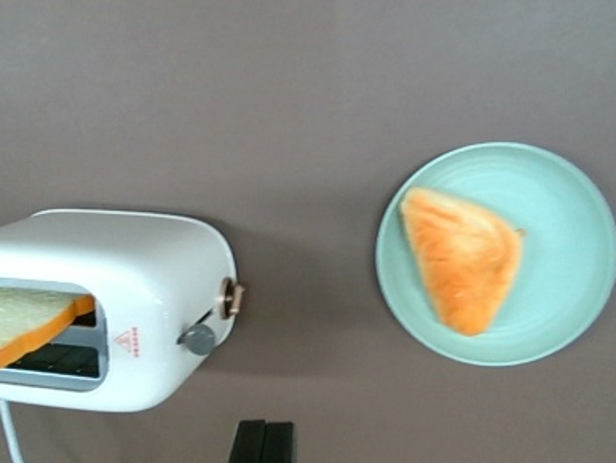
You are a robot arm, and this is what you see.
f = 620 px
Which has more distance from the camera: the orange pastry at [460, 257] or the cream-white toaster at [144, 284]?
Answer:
The orange pastry
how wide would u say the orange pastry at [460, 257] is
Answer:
Approx. 10.2 cm
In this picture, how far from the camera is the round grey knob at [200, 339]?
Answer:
Approx. 46.5 cm
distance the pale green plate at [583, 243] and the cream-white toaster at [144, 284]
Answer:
Approx. 36.6 cm
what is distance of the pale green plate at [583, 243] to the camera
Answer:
Approx. 52.7 cm
